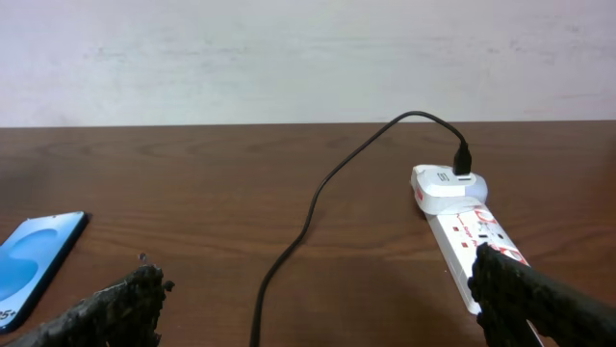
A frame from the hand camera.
### Okay, how far behind the point at column 75, row 271 does the point at column 134, row 219 sit? No need to be exact. Reply in plain English.
The range offset of the point at column 134, row 219 beyond the point at column 75, row 271 is 7 cm.

### Distance of the point at column 321, row 68 from camera < 140 cm?
yes

### If you measured straight from the point at column 134, row 219 to the point at column 269, row 42 with a ruler, what would you get? No need to be exact. Reply in plain English.
The direct distance between the point at column 134, row 219 and the point at column 269, row 42 works out to 36 cm.

### Can you tell how far the point at column 269, row 42 is from the camera? No need to be exact. Reply in plain English.
In camera coordinates, the point at column 269, row 42 has a depth of 54 cm.

### Distance of the point at column 93, row 59 from the lens? No need to be exact. Reply in plain English.
Looking through the camera, the point at column 93, row 59 is about 57 cm away.

### Which is nearer in depth, the point at column 558, row 13 or the point at column 28, row 212? Reply in plain English.
Comparing how far the point at column 558, row 13 and the point at column 28, row 212 are from the camera, the nearer is the point at column 28, row 212.

